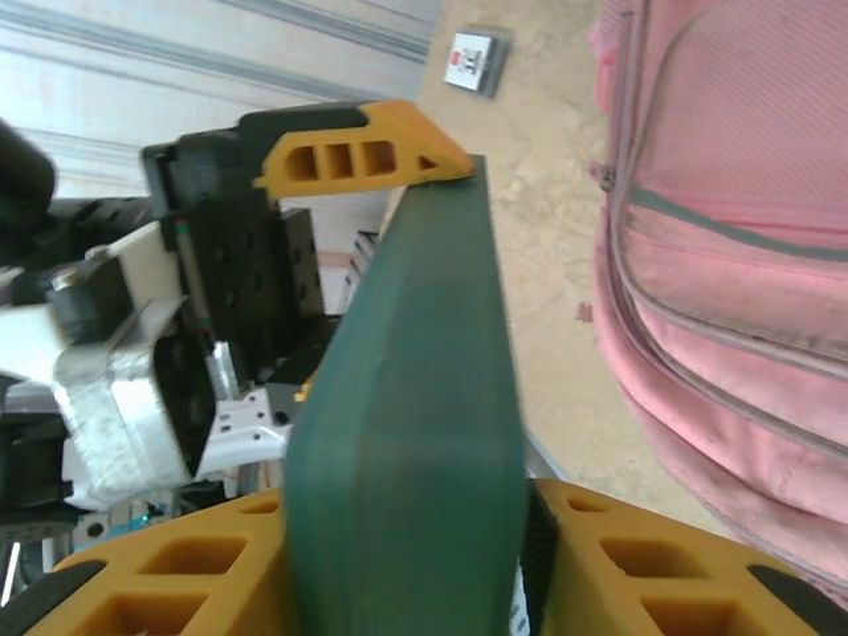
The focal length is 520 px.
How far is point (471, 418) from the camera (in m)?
0.064
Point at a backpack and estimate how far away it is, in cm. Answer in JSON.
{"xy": [742, 199], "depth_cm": 19.8}
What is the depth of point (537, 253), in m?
0.425
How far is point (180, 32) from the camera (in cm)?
53.5
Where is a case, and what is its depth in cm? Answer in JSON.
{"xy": [424, 399], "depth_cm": 6.7}
